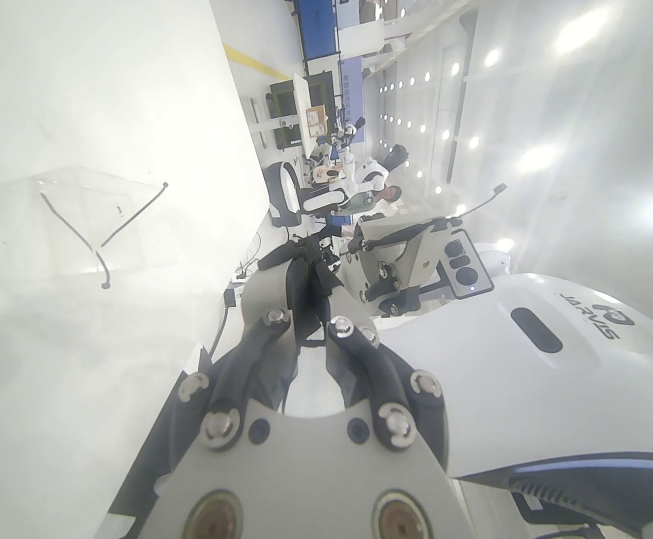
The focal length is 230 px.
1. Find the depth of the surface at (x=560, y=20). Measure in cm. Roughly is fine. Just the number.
312
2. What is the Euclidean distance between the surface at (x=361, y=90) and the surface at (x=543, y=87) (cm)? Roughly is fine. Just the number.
335
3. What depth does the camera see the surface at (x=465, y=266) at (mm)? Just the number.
226
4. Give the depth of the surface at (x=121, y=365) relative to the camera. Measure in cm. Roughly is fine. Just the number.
24
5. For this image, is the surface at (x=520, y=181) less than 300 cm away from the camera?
nope
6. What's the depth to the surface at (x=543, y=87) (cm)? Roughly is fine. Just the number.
342
